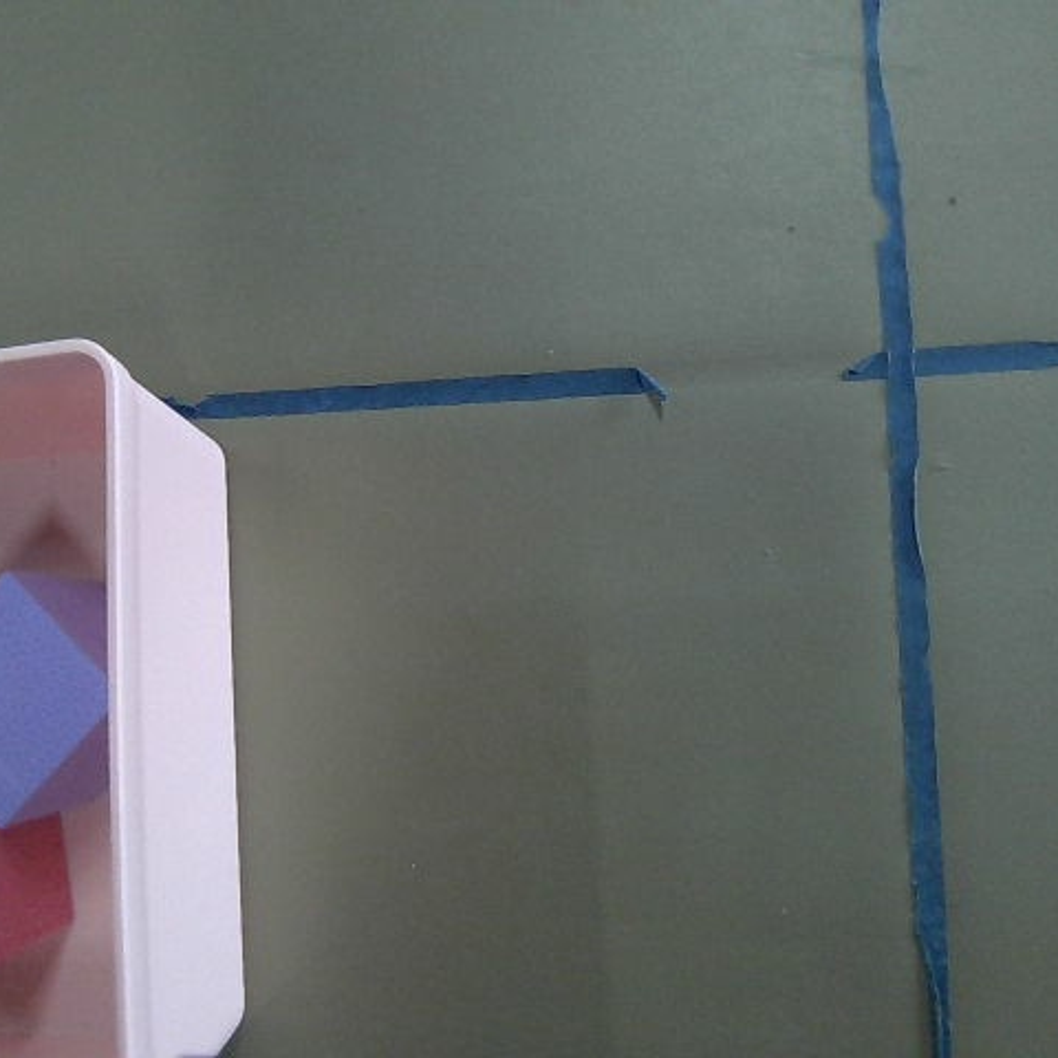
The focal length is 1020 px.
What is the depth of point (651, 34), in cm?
38.9
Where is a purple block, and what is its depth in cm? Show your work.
Location: (9, 699)
Endpoints: (1, 576), (1, 825)
Size in the image = 825 - 576 = 249 px
Physical size ≈ 8.2 cm
Distance = focal length × physical size / size in the image = 1020 × 8.2 / 249 = 33.6 cm
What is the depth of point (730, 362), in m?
0.370
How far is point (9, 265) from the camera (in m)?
0.429
